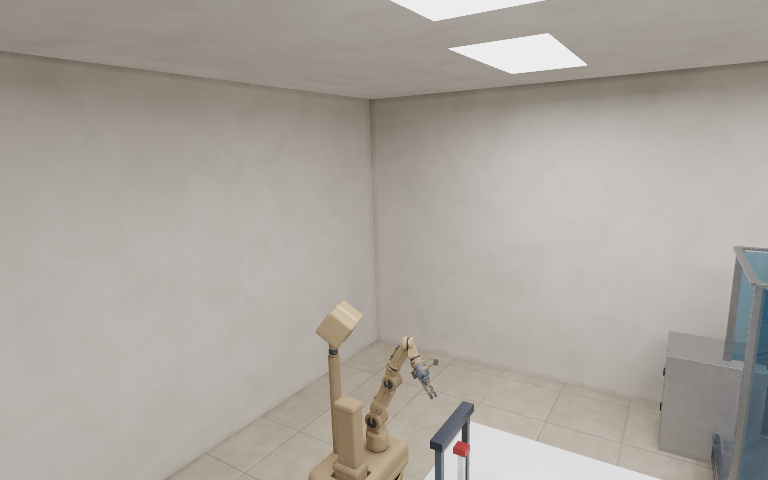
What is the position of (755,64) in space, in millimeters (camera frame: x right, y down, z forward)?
(2798, -1322, 3453)

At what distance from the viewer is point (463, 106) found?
4721 mm

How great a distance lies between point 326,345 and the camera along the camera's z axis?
5002 millimetres

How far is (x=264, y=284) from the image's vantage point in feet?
13.64

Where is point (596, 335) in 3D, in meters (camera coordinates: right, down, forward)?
(2.051, 0.922, 4.425)

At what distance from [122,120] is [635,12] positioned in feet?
9.80

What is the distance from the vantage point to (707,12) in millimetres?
2069

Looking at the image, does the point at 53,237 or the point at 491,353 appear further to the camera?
the point at 491,353

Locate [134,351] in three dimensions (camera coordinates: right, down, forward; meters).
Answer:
(-1.731, 0.774, 3.181)

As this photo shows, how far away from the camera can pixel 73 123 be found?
9.015 ft

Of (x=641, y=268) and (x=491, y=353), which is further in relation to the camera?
(x=491, y=353)

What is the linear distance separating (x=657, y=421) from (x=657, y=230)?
1665 mm

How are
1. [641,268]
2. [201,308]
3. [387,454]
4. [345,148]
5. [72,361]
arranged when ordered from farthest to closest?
[345,148] > [641,268] > [201,308] > [72,361] > [387,454]

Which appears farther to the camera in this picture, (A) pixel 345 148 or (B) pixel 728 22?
(A) pixel 345 148

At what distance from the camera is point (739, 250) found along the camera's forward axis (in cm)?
312.2

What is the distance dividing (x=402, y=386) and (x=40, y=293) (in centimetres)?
321.9

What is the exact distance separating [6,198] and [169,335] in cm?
137.7

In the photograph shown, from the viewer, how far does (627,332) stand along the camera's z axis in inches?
168.17

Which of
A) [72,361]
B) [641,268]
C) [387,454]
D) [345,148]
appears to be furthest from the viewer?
[345,148]

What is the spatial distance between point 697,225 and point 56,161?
4694 millimetres

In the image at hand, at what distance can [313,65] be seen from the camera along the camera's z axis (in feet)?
10.10

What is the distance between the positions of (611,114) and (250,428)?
13.840 feet

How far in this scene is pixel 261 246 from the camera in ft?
13.42
